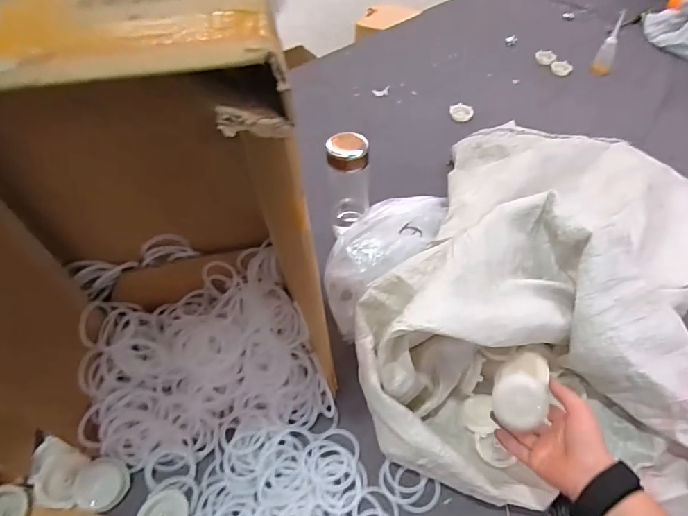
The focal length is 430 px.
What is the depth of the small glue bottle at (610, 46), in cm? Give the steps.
Edge pixels: (626, 11), (594, 73)
True size ≈ 19.8 cm
Size in pixels = √((626 − 594)² + (73 − 11)²) = 70 px
Distance from the camera = focal length × true size / size in pixels = 430 × 19.8 / 70 = 121.6 cm
